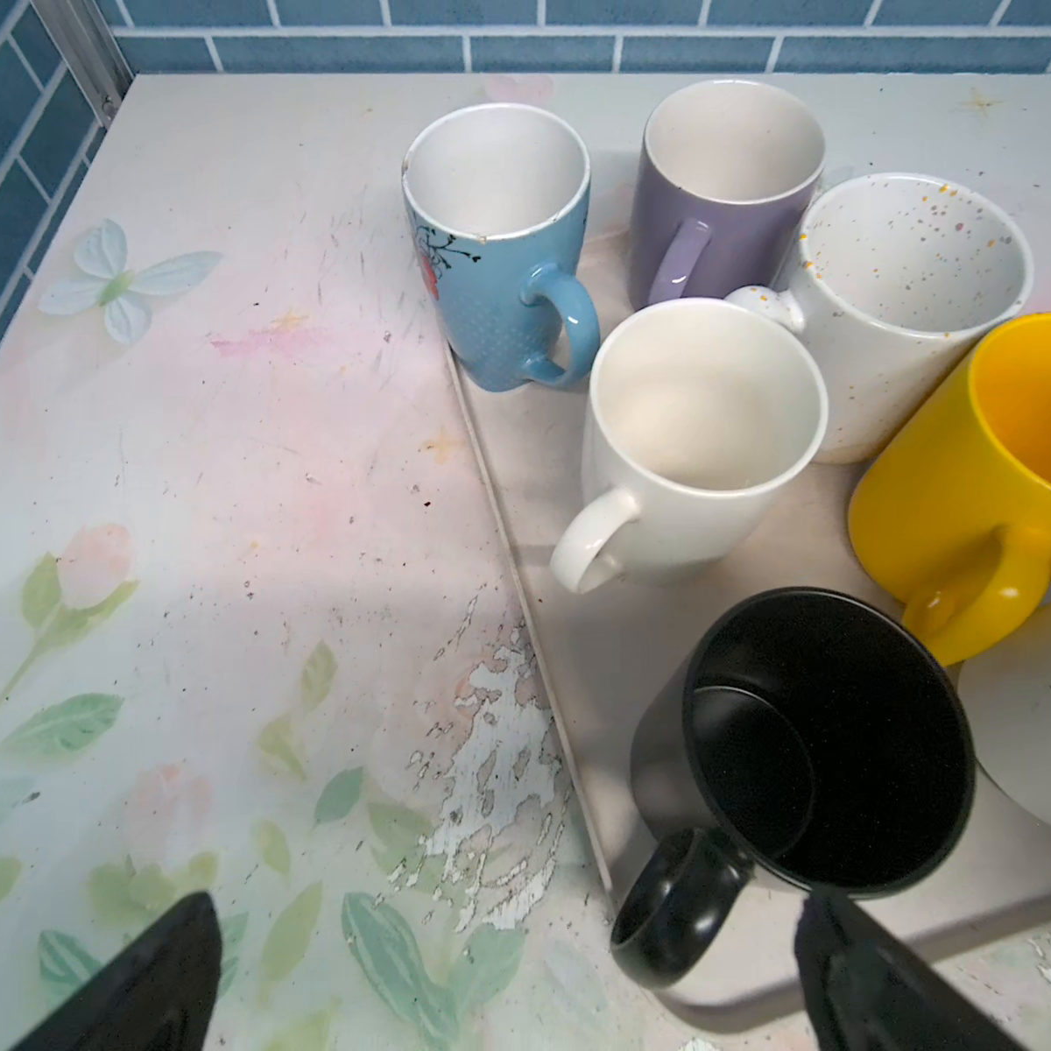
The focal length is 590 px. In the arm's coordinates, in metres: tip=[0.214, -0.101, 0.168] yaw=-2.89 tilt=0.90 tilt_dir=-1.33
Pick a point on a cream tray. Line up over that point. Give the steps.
Cream tray: at (606, 673)
Where the gripper would land: (506, 867)
Offset right in the picture: about 0.047 m
Offset up in the picture: about 0.076 m
Picture right, in the arm's axes = (cos(yaw), sin(yaw)) = (cos(-2.89), sin(-2.89)) = (-0.969, -0.249)
Picture up, in the arm's axes = (-sin(yaw), cos(yaw)) = (0.249, -0.969)
Move = offset right * picture right + offset up * picture up = 0.047 * (-0.969, -0.249) + 0.076 * (0.249, -0.969) = (-0.027, -0.085) m
Goal = tip + move = (0.214, -0.101) + (-0.027, -0.085) = (0.187, -0.186) m
Length of the move = sqrt((-0.027)^2 + (-0.085)^2) = 0.089 m
Lined up already (within 0.02 m)? 0.089 >= 0.02, so no
